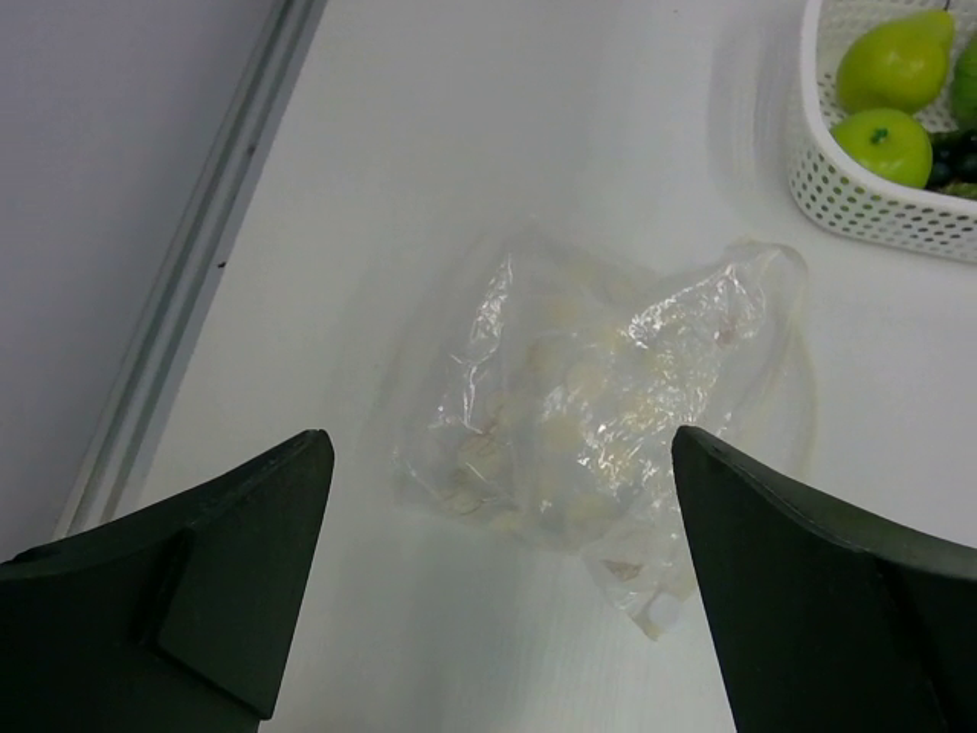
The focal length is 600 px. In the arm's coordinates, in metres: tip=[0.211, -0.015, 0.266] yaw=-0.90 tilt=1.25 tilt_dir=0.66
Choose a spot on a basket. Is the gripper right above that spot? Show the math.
Basket: pixel (846, 199)
Going straight down, the gripper lands at: (494, 541)
Gap right in the picture ≈ 0.248 m
Gap up in the picture ≈ 0.226 m
Picture right, in the arm's axes = (cos(yaw), sin(yaw)) = (cos(-0.90), sin(-0.90)) = (0.622, -0.783)
Picture up, in the arm's axes = (-sin(yaw), cos(yaw)) = (0.783, 0.622)
Move = gap right * picture right + gap up * picture up = 0.248 * (0.622, -0.783) + 0.226 * (0.783, 0.622) = (0.331, -0.054) m
Goal = tip + move = (0.211, -0.015) + (0.331, -0.054) = (0.542, -0.069) m
Distance to move = sqrt(0.331^2 + (-0.054)^2) = 0.335 m
Lined up (within 0.02 m)? 0.335 >= 0.02, so no
